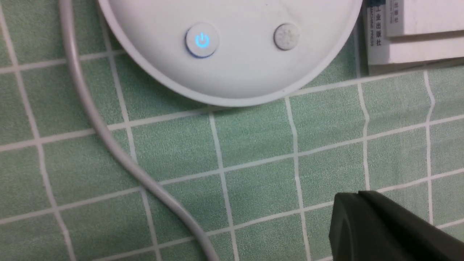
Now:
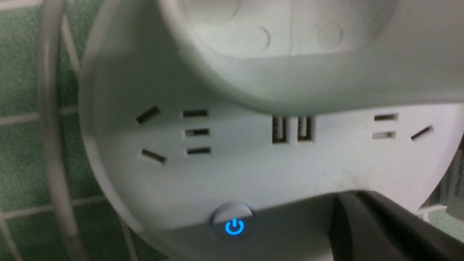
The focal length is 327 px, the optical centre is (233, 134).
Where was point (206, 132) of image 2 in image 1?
out of view
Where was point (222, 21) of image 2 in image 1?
out of view
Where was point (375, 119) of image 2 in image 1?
out of view
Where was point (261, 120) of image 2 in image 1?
out of view
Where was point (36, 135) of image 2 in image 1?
out of view
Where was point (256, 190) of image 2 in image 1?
[217, 12]
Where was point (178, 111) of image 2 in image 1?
out of view
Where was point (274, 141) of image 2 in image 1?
out of view
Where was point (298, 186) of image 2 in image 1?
[248, 12]
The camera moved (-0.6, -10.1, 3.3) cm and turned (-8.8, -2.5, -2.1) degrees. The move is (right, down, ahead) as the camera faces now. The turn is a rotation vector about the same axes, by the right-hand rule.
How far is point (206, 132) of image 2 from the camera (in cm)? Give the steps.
Same point in image 1: out of view, so can't triangulate
Estimated depth ≈ 10.5 cm
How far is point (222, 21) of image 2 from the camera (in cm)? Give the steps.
Same point in image 1: out of view, so can't triangulate
Estimated depth ≈ 9.6 cm
